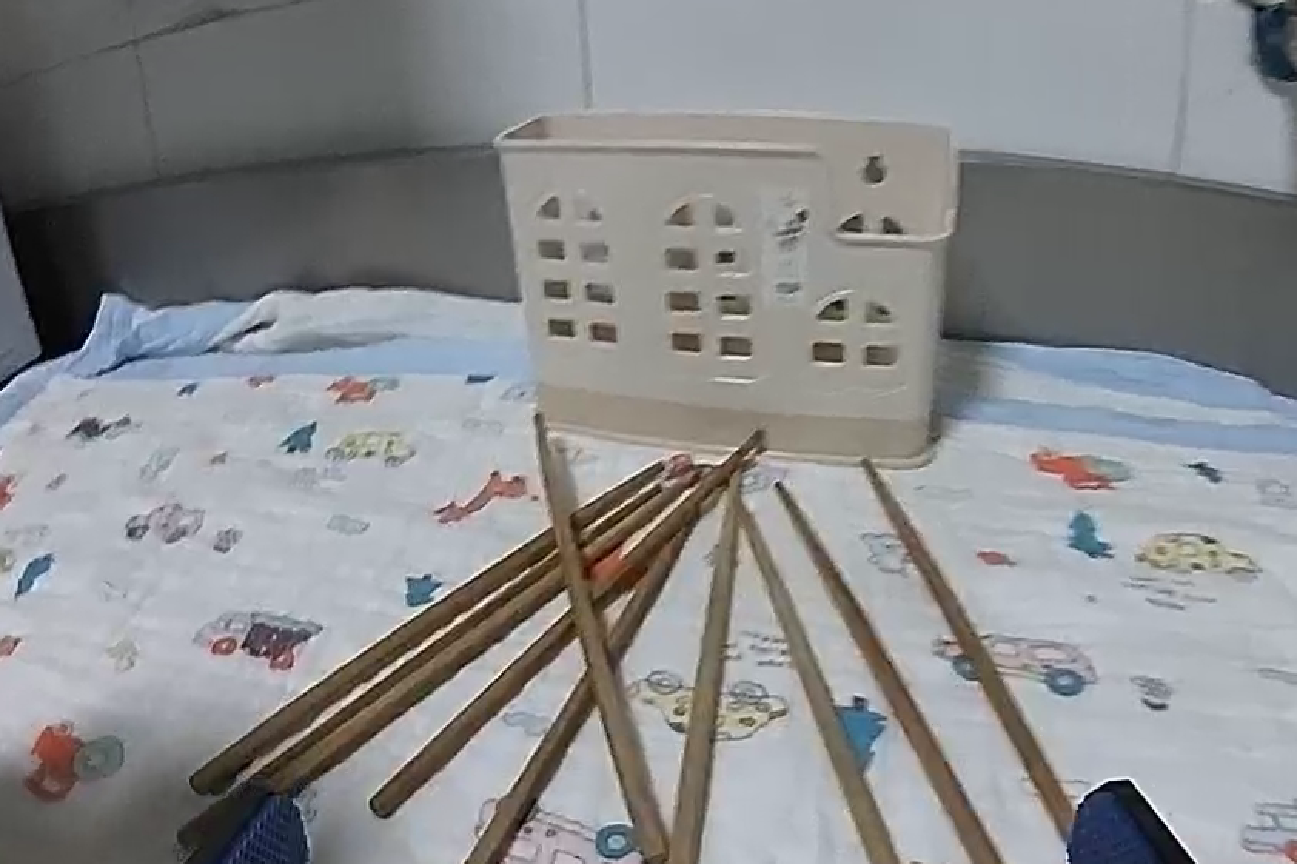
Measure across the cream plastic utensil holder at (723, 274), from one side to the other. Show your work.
Actual size ≈ 15.6 cm
Edges: (706, 448), (731, 115)
Size in the image = √((731 - 706)² + (448 - 115)²) = 334 px
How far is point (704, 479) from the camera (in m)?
0.397
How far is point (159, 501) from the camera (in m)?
0.423
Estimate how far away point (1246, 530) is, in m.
0.362
